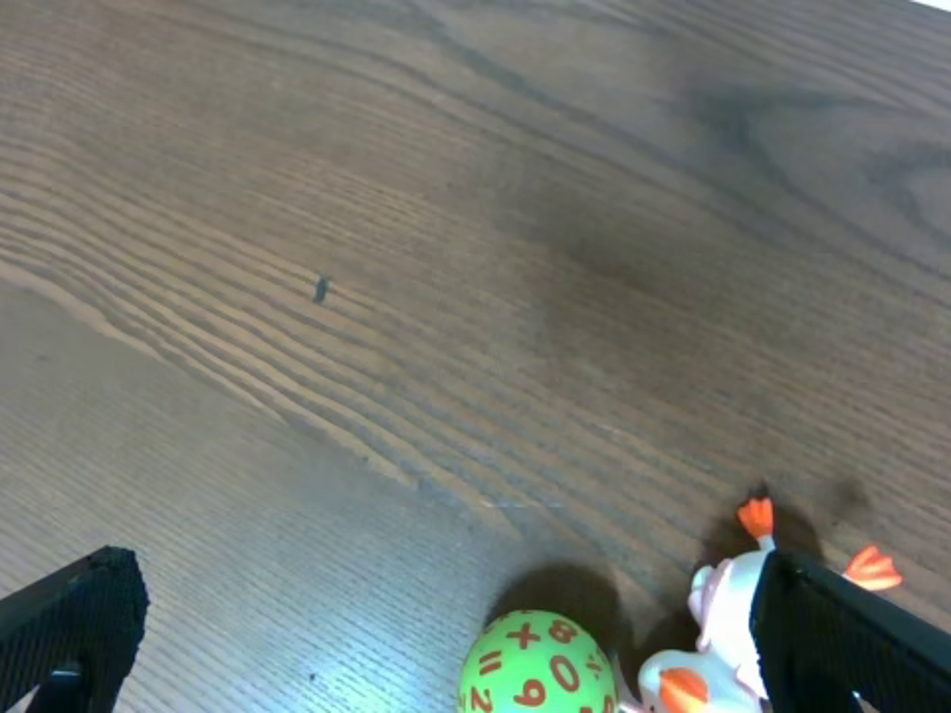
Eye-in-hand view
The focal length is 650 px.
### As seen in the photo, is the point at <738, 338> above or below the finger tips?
The point at <738, 338> appears above the finger tips in the photo.

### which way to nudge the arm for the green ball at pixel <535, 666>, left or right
The answer is right.

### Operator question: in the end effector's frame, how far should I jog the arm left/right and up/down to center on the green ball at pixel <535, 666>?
Shift 0.040 meters right and 0.148 meters down.

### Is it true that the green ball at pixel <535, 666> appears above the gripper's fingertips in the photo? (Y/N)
N.

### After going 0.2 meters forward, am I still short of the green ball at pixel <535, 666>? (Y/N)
N

